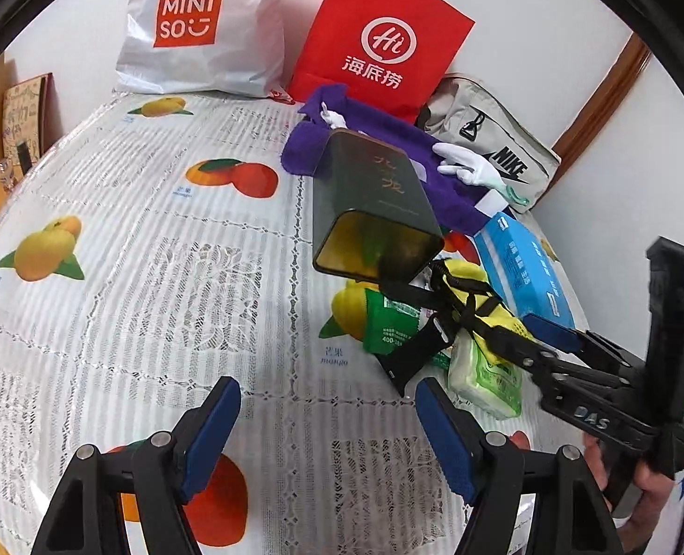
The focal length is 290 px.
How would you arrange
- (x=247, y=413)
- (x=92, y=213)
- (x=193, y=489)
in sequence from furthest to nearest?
(x=92, y=213)
(x=247, y=413)
(x=193, y=489)

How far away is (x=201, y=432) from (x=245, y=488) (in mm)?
66

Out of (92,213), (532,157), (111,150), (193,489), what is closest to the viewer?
(193,489)

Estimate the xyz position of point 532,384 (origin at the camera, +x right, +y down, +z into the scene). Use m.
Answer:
(0.202, 0.105, 0.236)

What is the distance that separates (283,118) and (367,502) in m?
0.412

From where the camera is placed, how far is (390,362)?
0.174 m

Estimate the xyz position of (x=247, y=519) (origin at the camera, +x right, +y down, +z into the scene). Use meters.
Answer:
(-0.044, 0.115, 0.095)

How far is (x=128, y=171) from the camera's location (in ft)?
0.616

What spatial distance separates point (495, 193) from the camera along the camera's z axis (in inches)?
12.84

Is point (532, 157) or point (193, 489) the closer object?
point (193, 489)

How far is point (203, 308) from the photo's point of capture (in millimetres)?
152

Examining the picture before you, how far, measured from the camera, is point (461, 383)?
0.170 metres

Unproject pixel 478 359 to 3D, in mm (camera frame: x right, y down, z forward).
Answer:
(96, 55, 177)

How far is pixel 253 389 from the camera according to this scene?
13.8 cm

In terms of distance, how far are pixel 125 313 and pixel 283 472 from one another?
0.124 meters

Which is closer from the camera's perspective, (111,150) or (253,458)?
(253,458)

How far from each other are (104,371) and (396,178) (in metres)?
0.227

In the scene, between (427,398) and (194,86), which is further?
(194,86)

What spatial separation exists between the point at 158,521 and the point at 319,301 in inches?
6.36

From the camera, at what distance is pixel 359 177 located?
0.185 meters

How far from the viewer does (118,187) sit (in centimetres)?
17.4

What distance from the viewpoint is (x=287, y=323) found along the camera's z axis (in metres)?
0.170
